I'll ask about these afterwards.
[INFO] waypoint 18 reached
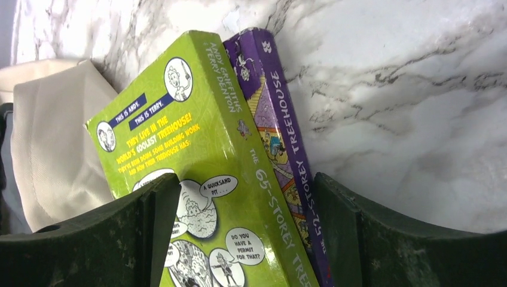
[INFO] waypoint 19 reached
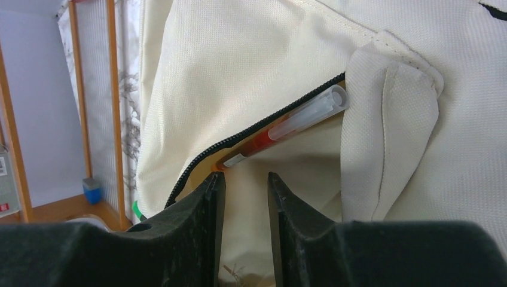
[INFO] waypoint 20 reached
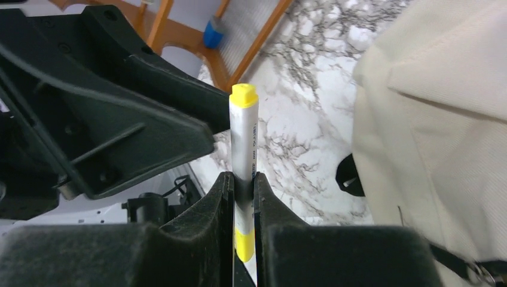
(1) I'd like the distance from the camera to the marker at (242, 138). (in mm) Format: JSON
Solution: {"answer_mm": 118}
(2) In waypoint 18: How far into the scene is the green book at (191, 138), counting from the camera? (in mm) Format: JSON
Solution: {"answer_mm": 141}
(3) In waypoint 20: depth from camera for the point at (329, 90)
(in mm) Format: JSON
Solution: {"answer_mm": 316}
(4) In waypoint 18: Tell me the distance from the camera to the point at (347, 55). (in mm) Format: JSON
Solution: {"answer_mm": 126}
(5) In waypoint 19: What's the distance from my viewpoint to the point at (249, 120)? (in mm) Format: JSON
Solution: {"answer_mm": 160}
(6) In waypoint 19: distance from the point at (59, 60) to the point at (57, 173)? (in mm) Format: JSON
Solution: {"answer_mm": 280}
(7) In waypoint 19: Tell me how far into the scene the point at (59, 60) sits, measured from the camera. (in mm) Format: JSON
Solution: {"answer_mm": 633}
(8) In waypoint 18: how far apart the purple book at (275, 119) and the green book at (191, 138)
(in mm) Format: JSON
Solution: {"answer_mm": 46}
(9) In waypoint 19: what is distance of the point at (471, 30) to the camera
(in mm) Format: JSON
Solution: {"answer_mm": 105}
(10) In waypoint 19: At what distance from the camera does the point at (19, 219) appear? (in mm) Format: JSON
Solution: {"answer_mm": 507}
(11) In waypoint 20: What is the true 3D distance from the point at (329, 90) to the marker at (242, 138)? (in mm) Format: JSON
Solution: {"answer_mm": 229}
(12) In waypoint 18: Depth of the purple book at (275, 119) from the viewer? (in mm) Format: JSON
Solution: {"answer_mm": 137}
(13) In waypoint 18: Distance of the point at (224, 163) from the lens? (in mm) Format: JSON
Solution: {"answer_mm": 132}
